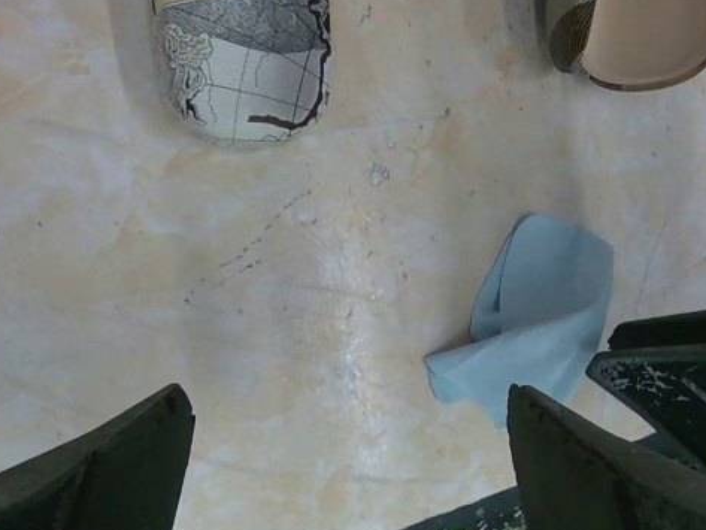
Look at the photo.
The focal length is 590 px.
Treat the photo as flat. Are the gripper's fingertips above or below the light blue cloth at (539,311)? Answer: In the photo, the gripper's fingertips are below the light blue cloth at (539,311).
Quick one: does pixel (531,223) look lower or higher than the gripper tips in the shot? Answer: In the shot, pixel (531,223) appears higher than the gripper tips.
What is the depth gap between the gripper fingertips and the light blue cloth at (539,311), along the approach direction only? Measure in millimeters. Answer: Roughly 113 millimeters ahead of the tips.
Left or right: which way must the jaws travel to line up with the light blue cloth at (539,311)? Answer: The light blue cloth at (539,311)? right.
